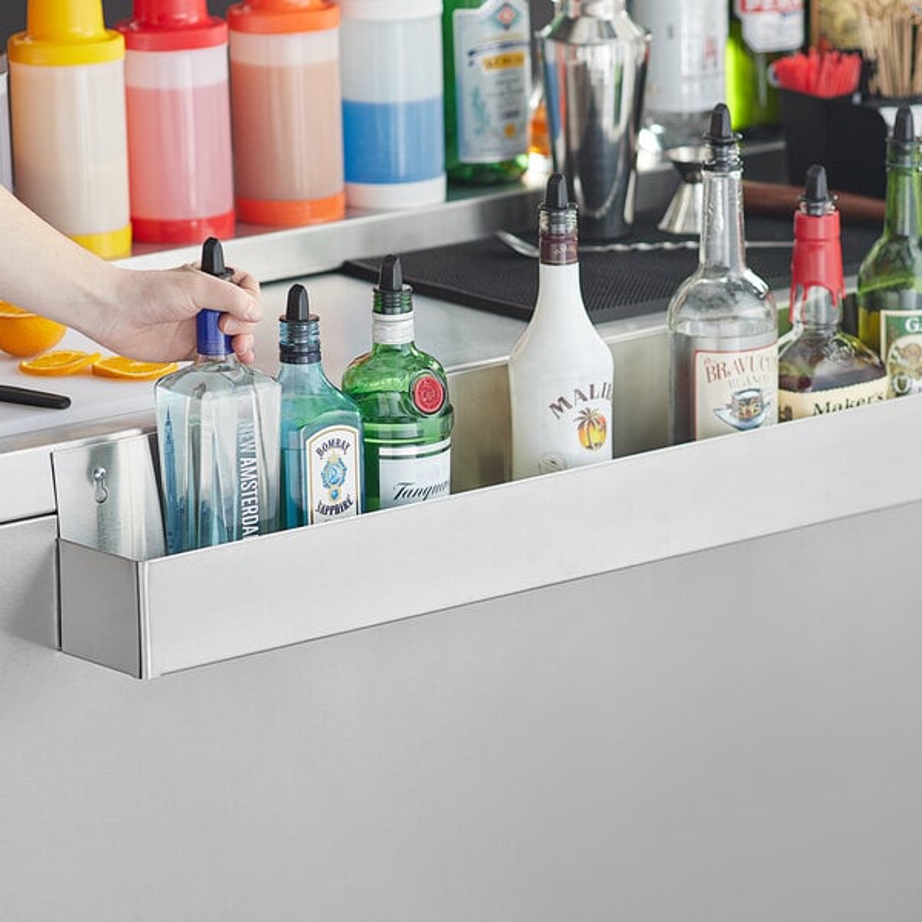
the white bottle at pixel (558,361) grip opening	8cm
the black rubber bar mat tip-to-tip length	48cm
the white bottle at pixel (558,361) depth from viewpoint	271cm
